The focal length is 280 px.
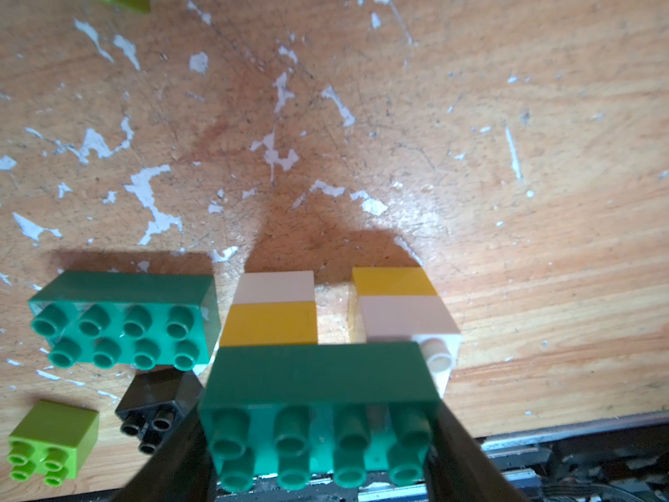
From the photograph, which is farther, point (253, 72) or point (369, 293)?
point (369, 293)

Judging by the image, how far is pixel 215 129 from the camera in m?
0.094

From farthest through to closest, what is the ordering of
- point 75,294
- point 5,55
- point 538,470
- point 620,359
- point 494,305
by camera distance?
point 538,470 → point 620,359 → point 494,305 → point 75,294 → point 5,55

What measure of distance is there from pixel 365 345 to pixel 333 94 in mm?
76

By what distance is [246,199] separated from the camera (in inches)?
4.20

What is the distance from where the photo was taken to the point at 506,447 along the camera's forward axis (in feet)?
0.699

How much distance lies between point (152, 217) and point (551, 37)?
14.9 centimetres

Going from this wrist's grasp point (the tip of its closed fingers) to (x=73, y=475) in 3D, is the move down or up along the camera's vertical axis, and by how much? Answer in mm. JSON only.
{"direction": "down", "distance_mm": 72}

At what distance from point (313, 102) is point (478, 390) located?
0.174 meters

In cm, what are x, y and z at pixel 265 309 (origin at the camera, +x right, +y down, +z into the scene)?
(-2.5, 1.9, 10.0)

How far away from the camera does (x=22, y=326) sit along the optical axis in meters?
0.126

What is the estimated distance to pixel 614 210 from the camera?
4.84 inches

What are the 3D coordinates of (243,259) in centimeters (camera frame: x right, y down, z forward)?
(-4.0, 0.3, 11.9)

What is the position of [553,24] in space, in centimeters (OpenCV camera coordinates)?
(6.7, -6.5, 8.9)

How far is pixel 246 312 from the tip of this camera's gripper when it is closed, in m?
0.038

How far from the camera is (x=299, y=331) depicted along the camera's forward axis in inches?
3.61

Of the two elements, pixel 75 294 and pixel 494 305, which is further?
pixel 494 305

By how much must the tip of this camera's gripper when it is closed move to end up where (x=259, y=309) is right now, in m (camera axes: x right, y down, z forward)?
(-0.021, -0.029, 0.003)

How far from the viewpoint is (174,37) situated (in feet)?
0.265

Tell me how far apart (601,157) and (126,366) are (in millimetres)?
231

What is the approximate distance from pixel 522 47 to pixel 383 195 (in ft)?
0.197

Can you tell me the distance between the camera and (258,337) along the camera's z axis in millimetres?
90

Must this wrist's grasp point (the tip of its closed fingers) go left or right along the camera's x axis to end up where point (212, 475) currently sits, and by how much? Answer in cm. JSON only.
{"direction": "left", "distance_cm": 3.0}

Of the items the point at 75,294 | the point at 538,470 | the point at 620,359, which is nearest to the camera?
the point at 75,294

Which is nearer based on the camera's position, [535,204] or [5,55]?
[5,55]

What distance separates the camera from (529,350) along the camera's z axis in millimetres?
161

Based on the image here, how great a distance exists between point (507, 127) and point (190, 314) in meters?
0.134
